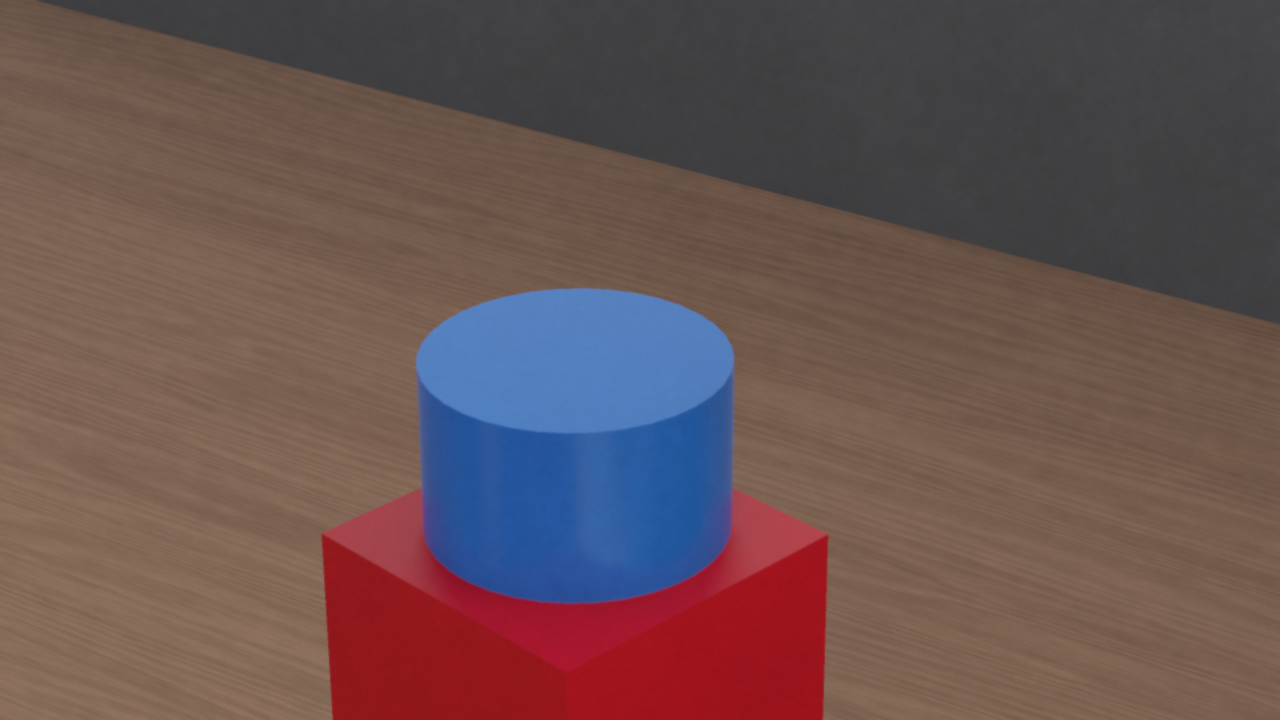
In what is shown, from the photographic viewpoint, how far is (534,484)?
37.3 centimetres

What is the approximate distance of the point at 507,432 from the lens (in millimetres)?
371

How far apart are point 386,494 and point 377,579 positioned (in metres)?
0.417

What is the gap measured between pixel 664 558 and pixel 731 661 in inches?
0.72

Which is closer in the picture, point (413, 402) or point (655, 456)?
point (655, 456)

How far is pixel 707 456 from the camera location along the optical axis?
0.381 m

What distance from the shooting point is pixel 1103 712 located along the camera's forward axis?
712mm

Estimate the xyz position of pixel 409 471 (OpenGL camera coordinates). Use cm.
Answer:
(-6.2, -3.0, -81.7)

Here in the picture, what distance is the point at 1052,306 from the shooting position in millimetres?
906

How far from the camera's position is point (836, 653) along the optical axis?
2.412 ft

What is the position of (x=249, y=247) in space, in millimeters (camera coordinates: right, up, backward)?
(-122, 35, -945)

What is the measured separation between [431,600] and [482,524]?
1.2cm

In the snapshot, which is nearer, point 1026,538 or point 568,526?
point 568,526

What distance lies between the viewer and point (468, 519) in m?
0.381

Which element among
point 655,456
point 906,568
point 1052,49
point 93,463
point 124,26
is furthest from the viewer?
point 124,26

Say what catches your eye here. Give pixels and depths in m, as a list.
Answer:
- cylinder (576, 444): 0.370 m

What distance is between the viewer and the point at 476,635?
0.378 metres

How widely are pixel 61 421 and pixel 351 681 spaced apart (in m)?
0.458
